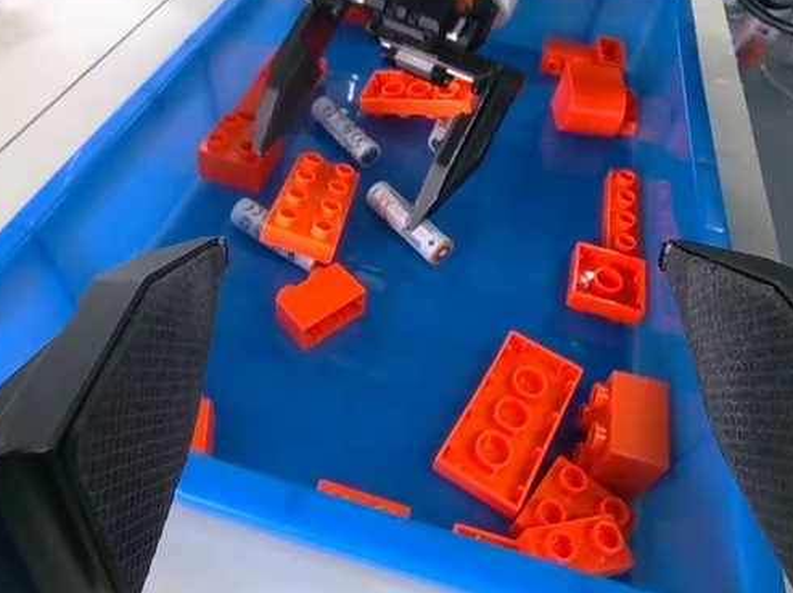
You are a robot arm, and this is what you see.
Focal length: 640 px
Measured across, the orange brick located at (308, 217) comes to 30 millimetres.
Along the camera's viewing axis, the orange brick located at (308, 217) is 265 millimetres out.
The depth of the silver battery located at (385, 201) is 286 millimetres.
